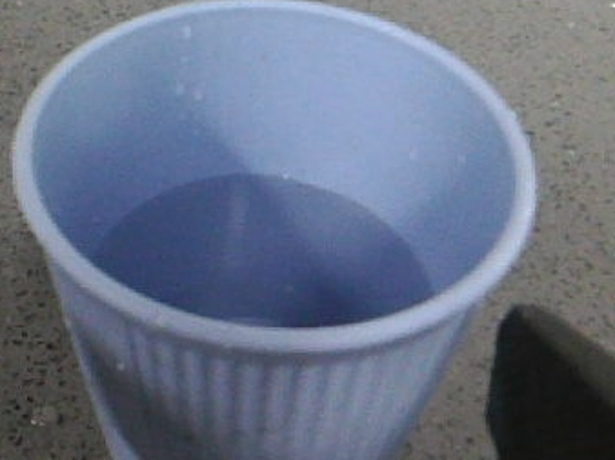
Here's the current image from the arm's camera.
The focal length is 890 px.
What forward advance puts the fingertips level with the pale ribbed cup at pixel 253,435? 13 mm.
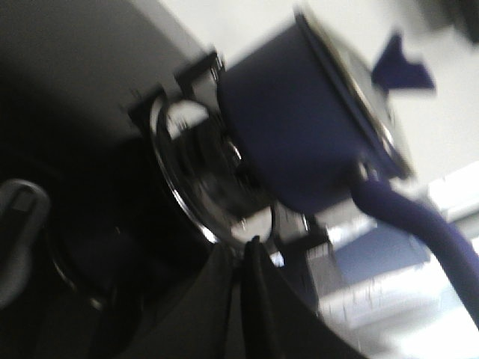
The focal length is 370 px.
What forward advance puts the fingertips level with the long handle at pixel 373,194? 103 mm.
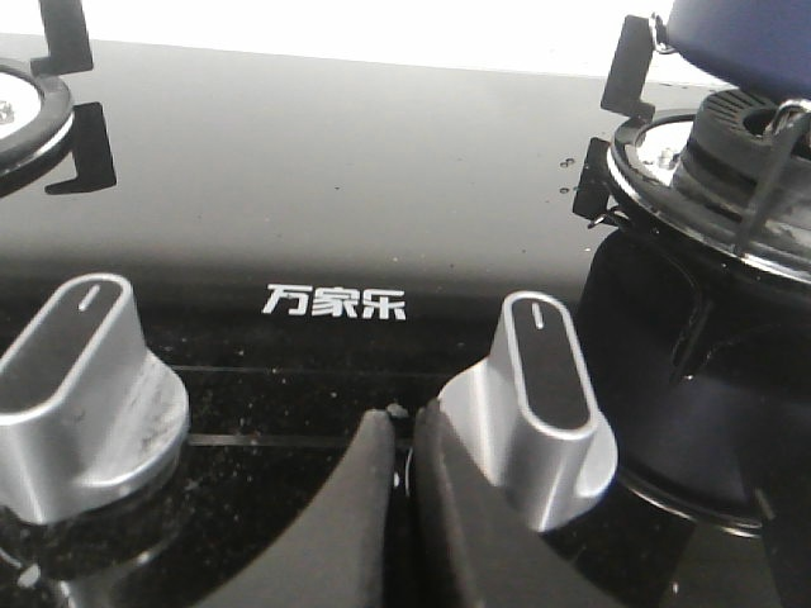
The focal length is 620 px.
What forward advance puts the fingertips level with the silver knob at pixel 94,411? 19 mm.
